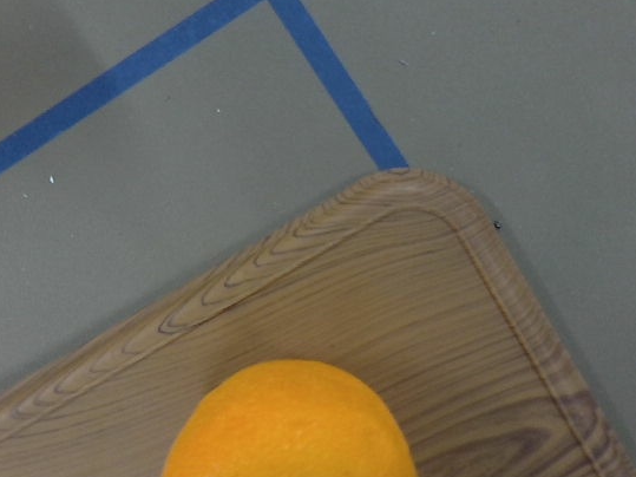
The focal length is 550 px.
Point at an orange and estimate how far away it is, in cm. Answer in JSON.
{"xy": [293, 437], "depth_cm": 14.3}
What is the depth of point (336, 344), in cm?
18.6
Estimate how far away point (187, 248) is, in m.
0.200
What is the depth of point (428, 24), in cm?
19.9
